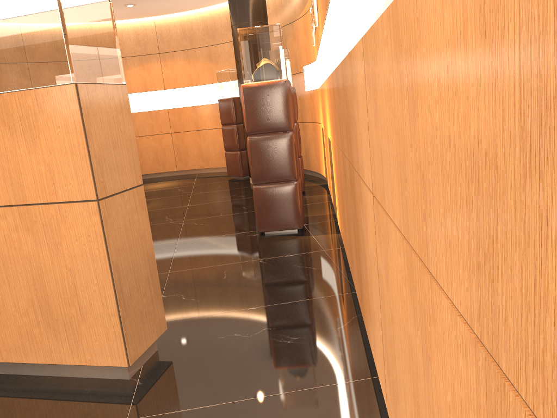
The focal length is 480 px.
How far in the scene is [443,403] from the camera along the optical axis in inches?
34.4

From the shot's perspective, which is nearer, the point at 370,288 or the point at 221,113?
the point at 370,288

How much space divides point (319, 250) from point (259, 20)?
4.91 metres

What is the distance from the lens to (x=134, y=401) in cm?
224

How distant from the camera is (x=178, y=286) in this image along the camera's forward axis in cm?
369

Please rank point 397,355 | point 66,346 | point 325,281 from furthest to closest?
1. point 325,281
2. point 66,346
3. point 397,355

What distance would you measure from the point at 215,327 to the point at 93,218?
108 centimetres

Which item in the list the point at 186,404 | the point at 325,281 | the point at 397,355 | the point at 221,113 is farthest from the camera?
the point at 221,113

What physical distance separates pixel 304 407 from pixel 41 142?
165 cm

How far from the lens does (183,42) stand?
10.0 metres

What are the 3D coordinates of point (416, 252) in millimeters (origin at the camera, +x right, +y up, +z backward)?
(283, -90, -988)

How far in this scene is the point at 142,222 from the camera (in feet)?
8.27

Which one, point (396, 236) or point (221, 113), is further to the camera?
point (221, 113)

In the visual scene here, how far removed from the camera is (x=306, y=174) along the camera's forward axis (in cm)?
868

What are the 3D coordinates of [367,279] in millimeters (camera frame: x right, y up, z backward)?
(390, -307, -2102)

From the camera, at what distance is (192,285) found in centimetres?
368

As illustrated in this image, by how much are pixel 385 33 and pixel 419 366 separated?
29.7 inches

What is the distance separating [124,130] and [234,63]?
766cm

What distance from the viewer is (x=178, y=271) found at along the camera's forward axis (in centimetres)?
404

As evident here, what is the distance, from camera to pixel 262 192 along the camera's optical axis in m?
4.78

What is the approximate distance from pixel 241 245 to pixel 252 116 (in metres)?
1.24

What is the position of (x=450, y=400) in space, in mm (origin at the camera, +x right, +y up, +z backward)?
(291, -325, -818)

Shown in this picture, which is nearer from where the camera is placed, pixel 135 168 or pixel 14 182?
pixel 14 182
